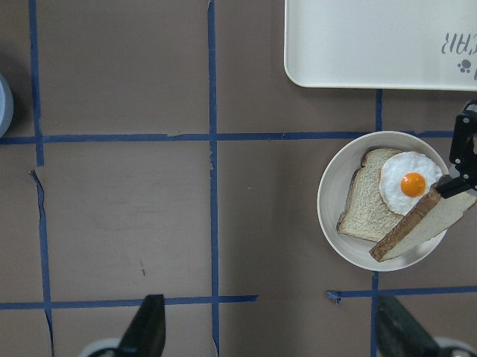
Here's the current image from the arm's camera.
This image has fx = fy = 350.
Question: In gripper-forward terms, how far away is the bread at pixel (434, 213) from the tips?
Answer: I'd say 9.3 inches.

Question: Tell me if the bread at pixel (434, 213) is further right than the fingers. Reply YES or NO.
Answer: YES

